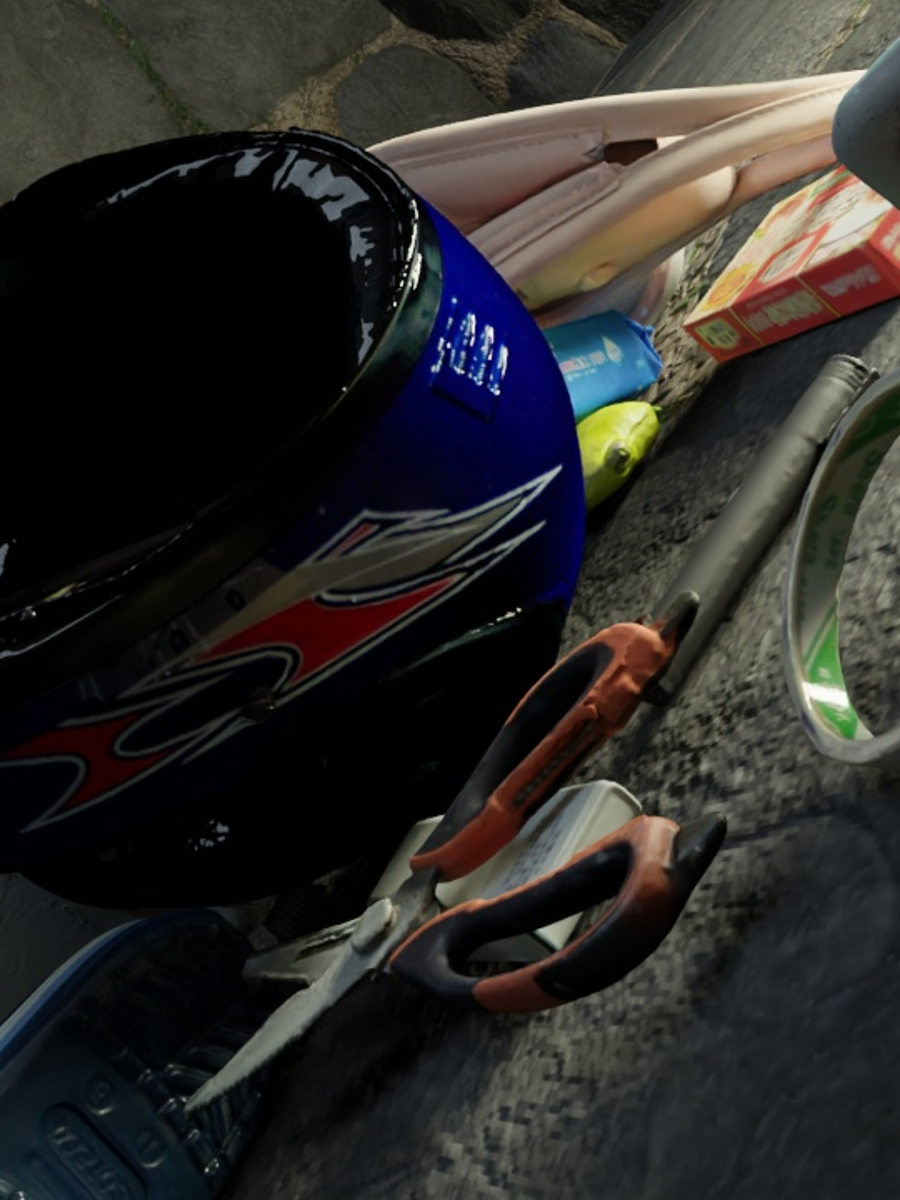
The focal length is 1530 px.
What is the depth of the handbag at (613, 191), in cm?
68.1
